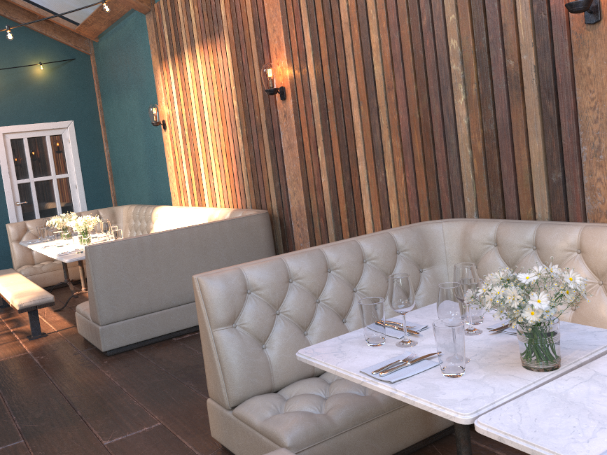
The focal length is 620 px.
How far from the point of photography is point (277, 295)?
118 inches

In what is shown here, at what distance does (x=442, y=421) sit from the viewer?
2830mm

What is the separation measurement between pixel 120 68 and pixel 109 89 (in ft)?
2.16

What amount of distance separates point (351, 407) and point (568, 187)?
5.18 ft

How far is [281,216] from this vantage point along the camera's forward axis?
5.53m

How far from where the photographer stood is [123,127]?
8.93 meters

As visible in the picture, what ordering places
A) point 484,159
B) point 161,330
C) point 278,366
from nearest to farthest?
point 278,366
point 484,159
point 161,330

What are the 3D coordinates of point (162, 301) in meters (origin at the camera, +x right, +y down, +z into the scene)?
(-1.11, 0.58, 4.87)

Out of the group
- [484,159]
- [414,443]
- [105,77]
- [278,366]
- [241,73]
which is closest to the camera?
[414,443]

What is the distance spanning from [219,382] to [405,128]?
2084 mm

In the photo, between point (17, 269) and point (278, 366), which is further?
point (17, 269)

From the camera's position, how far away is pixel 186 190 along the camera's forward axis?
23.8ft

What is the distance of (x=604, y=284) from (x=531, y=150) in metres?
0.82

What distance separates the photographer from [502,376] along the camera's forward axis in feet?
5.99

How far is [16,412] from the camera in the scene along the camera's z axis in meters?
3.79

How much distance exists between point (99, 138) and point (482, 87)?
7.54 meters

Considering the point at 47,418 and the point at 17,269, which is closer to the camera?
the point at 47,418

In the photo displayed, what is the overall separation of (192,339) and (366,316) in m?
2.96

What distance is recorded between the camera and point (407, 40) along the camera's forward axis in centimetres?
389

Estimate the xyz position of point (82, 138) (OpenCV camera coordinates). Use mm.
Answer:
(-3463, -1397, 9528)

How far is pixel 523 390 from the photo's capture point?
5.70 ft

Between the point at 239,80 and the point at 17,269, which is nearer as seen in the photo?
the point at 239,80

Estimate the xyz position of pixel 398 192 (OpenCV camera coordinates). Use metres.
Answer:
(0.64, -0.24, 4.21)
